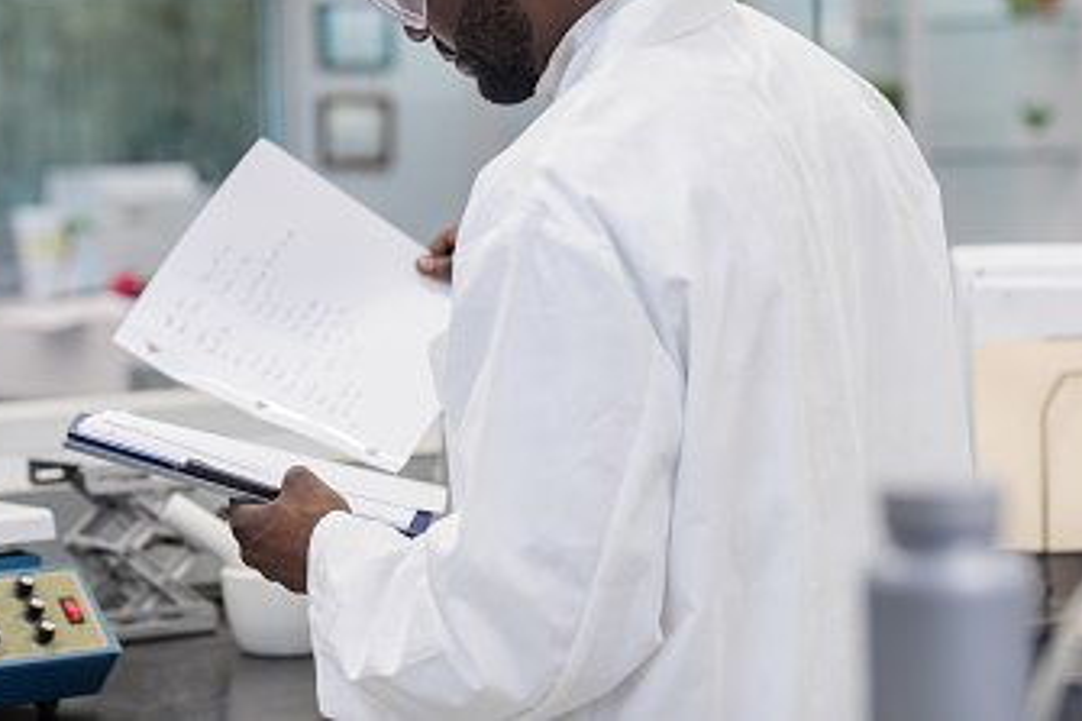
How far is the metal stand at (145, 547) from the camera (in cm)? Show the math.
Endpoints: (104, 465), (162, 639)
Physical size: about 18.1 cm
Size in the image = sqrt((162 - 104)^2 + (639 - 465)^2) = 183 px
Focal length: about 2060 px
Depth = focal length * physical size / size in the image = 2060 * 18.1 / 183 = 203.7 cm
